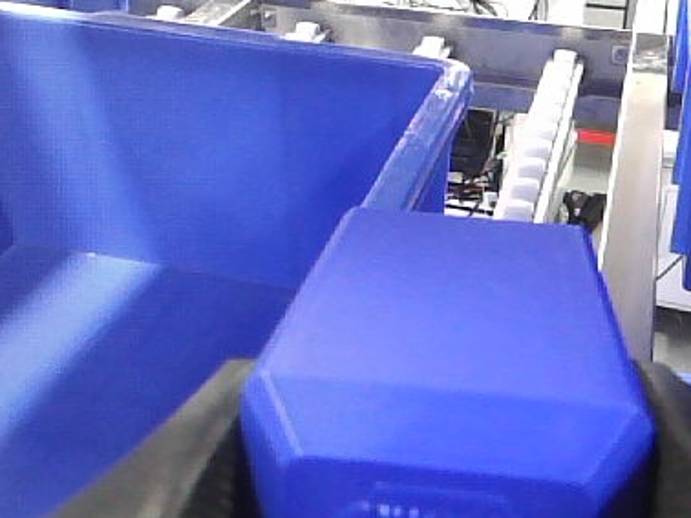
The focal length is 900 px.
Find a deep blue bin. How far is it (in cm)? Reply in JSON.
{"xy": [106, 198], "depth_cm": 59.4}
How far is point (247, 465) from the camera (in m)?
0.10
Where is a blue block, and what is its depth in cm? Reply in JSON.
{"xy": [446, 427], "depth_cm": 9.1}
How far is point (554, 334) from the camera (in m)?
0.11
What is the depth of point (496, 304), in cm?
11.5
